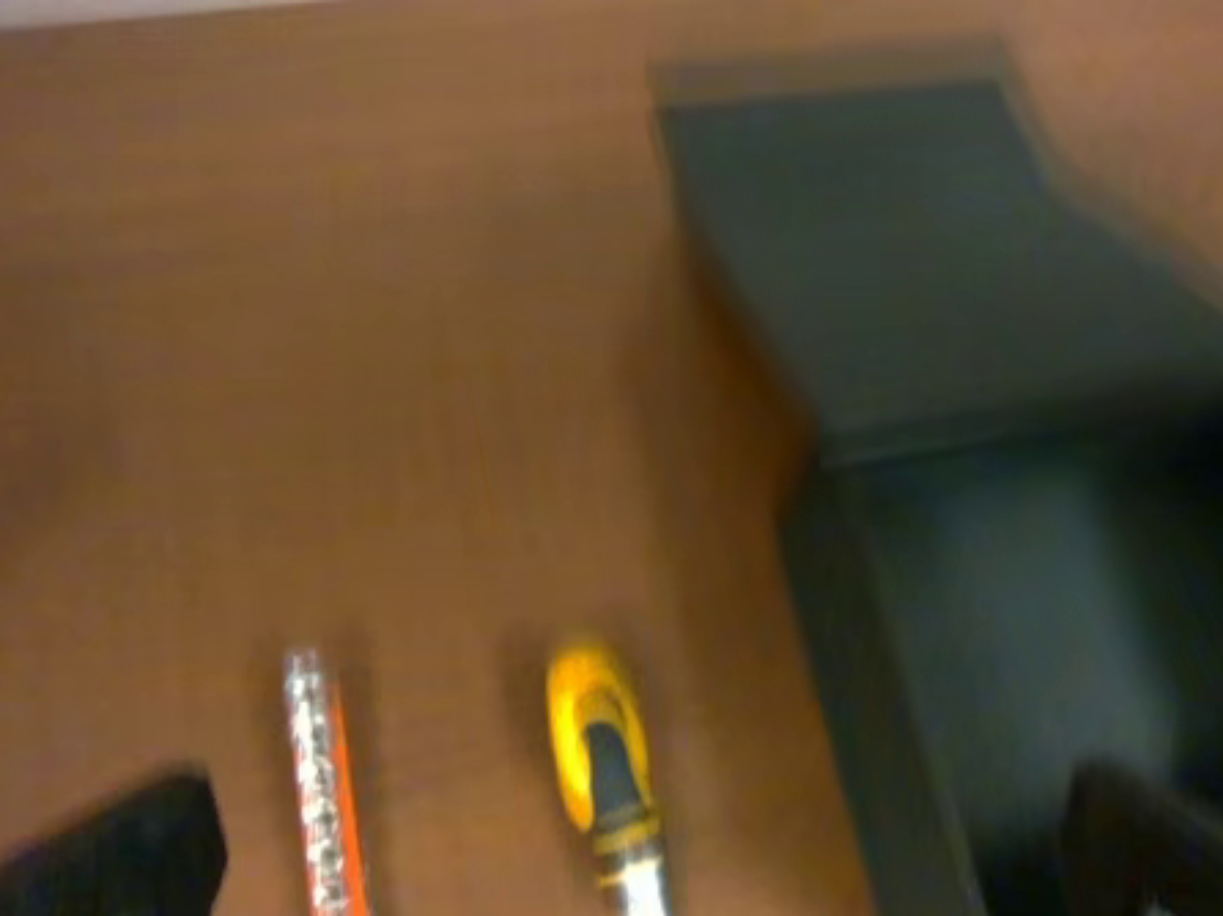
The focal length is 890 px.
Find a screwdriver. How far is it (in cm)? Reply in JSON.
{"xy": [593, 703], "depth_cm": 30.9}
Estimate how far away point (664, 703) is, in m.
0.342
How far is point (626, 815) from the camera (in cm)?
30.0
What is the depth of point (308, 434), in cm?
36.6
